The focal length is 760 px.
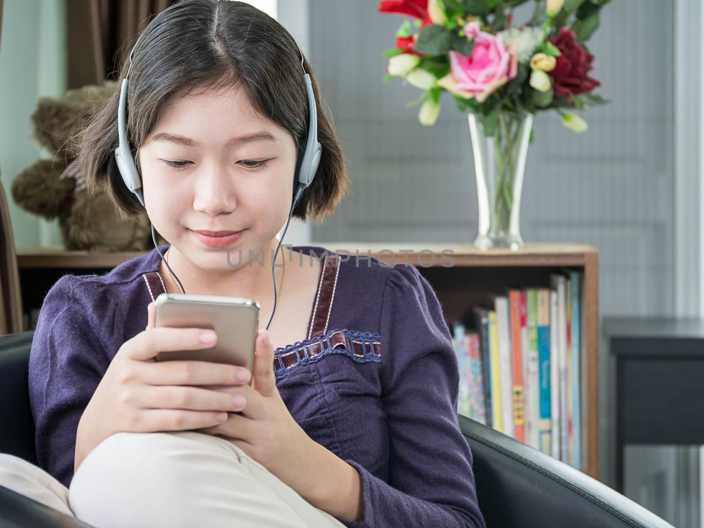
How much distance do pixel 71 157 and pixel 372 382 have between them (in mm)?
1082

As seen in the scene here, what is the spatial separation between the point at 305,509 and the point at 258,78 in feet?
1.42

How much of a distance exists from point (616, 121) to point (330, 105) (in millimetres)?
838

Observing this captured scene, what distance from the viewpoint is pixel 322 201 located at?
1.04 metres

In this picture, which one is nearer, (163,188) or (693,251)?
(163,188)

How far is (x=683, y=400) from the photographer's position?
5.11ft

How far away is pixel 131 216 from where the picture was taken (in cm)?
104

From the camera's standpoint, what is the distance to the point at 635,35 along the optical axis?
2.20 metres

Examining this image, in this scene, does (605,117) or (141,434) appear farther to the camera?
(605,117)

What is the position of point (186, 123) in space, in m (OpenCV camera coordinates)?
(-0.17, -0.14, 0.77)

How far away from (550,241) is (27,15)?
1564mm

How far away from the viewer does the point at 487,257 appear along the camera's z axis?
1551 millimetres

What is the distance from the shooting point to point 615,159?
224 cm

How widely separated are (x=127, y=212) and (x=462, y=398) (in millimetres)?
903

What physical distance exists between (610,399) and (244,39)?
155 cm

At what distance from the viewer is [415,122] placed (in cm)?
226

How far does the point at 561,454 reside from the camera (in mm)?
1622

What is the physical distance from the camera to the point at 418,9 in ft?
5.11

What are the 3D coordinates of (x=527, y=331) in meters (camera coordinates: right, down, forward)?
(0.37, 0.14, 1.63)

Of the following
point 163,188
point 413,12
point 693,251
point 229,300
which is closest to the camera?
point 229,300

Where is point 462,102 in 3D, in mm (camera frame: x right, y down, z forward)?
(227, -330, 1560)

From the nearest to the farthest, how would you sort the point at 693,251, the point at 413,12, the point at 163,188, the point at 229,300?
the point at 229,300
the point at 163,188
the point at 413,12
the point at 693,251

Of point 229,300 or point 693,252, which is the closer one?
point 229,300
